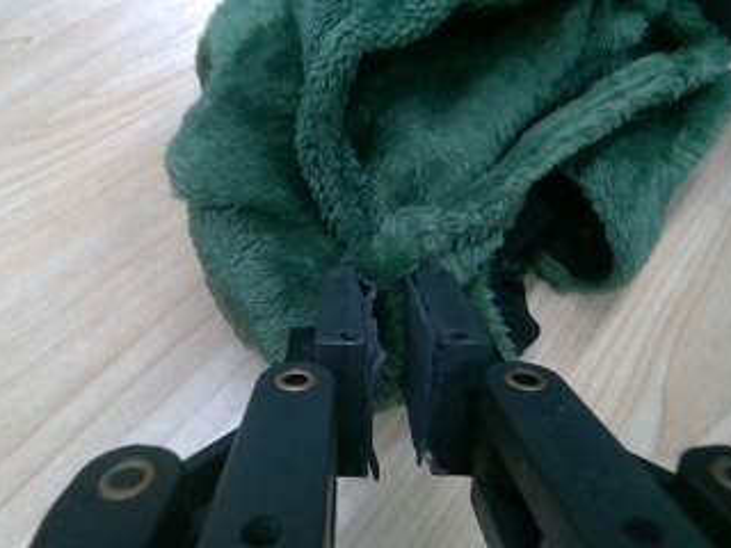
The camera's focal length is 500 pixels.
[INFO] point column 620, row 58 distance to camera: 13.3 cm
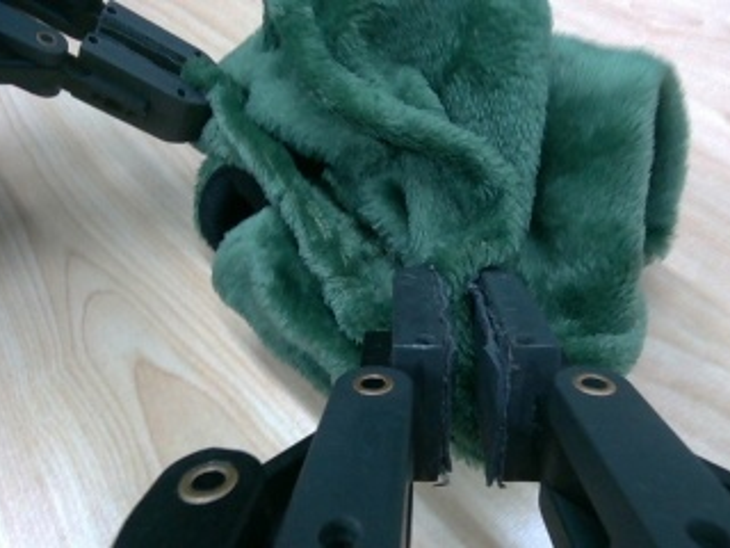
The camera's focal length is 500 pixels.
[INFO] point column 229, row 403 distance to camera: 16.5 cm
